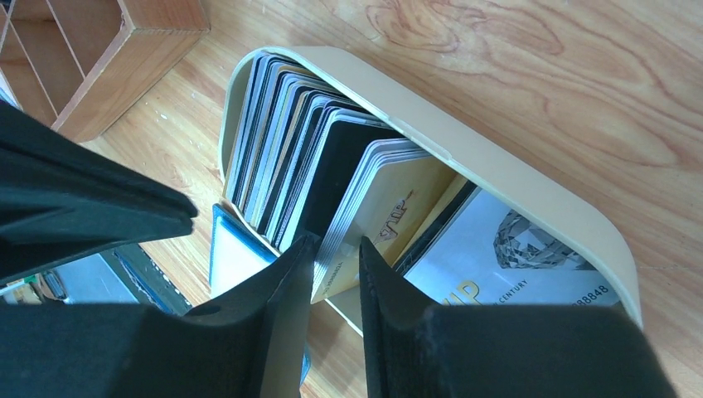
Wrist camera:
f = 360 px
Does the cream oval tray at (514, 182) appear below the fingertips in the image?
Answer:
No.
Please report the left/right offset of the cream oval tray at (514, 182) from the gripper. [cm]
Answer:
Roughly 5.9 cm to the right.
